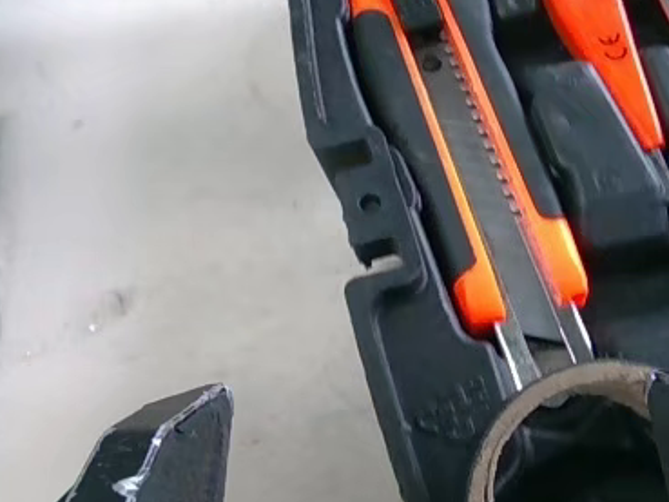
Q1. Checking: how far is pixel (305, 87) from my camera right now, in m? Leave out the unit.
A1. 0.178

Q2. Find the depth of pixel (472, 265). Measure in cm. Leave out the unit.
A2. 15.5

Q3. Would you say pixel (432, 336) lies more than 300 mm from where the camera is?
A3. No

